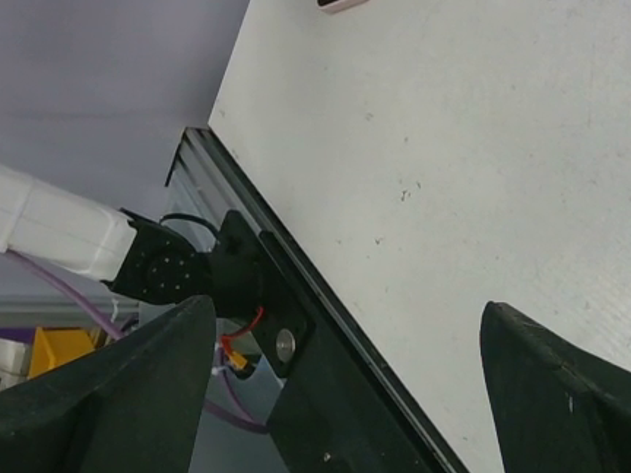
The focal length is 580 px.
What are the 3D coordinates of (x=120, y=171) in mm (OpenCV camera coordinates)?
(-254, -85, 773)

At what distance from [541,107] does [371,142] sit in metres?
0.157

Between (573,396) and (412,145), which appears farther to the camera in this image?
(412,145)

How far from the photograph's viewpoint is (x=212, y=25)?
0.714m

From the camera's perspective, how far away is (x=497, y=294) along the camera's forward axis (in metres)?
0.350

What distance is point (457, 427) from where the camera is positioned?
0.366 metres

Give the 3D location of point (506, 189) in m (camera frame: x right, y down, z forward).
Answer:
(0.119, -0.030, 0.352)

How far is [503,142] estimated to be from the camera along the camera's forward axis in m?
0.357

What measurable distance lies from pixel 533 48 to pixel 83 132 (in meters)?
0.561

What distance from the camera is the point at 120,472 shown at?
9.2 centimetres

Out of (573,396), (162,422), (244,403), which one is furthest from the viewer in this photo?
(244,403)

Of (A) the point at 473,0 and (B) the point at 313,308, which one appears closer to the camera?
(A) the point at 473,0

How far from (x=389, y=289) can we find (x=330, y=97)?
19.1 centimetres

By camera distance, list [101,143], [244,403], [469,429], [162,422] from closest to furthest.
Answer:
[162,422], [469,429], [244,403], [101,143]

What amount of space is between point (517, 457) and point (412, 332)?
29.7 centimetres

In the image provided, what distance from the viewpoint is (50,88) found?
676 millimetres

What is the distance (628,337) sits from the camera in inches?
11.04

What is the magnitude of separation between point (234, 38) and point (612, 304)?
1.934 feet

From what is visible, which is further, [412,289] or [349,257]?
[349,257]

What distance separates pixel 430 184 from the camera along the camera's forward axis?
0.407 metres

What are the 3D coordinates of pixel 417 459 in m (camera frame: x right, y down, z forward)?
(0.070, 0.154, 0.391)

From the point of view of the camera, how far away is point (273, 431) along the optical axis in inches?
21.30

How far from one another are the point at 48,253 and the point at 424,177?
29.3cm
